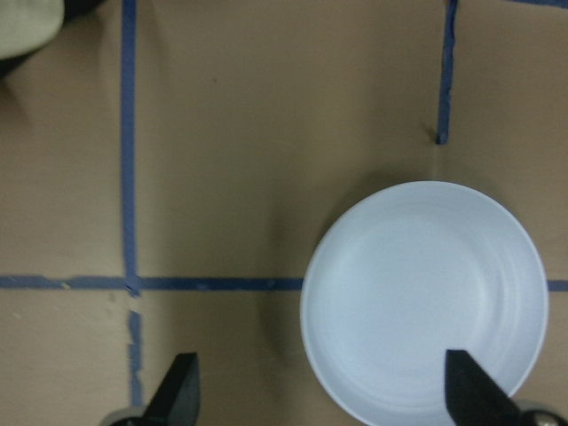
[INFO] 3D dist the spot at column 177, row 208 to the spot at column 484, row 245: 25 centimeters.
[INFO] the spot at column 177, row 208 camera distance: 32 centimeters.
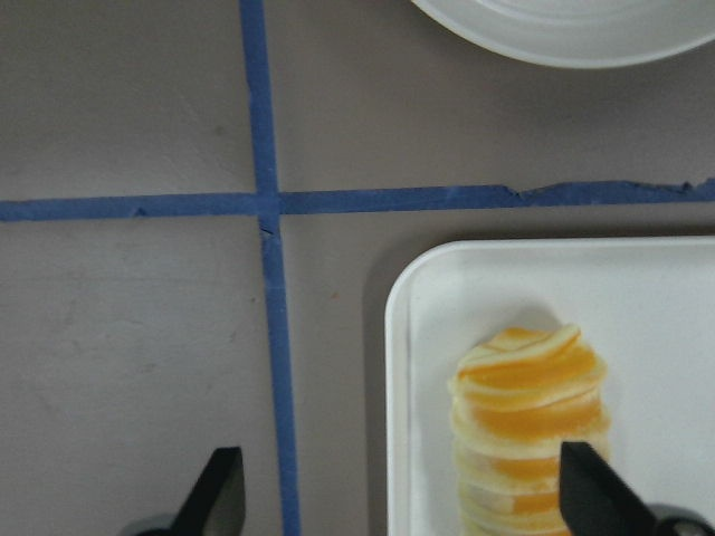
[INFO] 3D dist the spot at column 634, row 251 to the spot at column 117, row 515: 30 centimeters.
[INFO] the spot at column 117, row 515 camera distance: 29 centimeters.
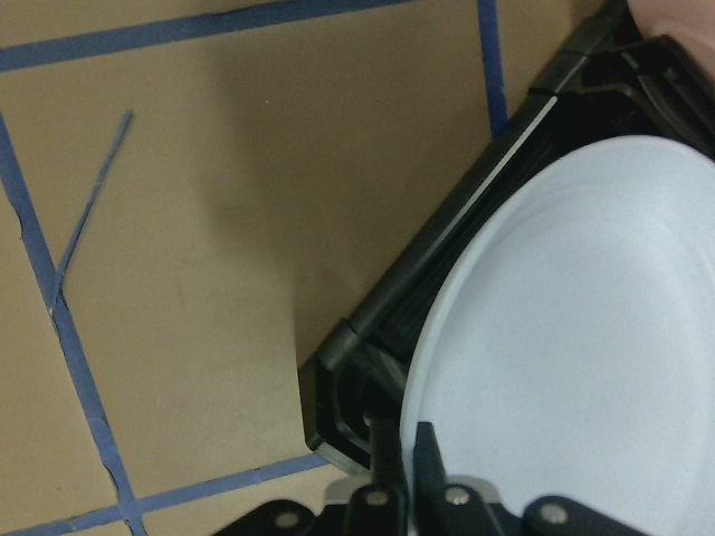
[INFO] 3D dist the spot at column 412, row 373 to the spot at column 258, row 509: 6 centimeters.
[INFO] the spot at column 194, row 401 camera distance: 28 centimeters.
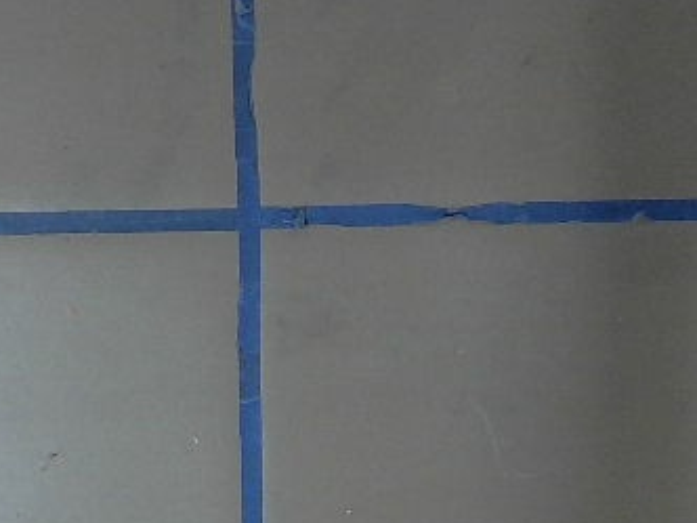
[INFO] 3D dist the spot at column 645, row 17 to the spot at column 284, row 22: 16 centimeters.
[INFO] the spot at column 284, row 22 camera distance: 44 centimeters.
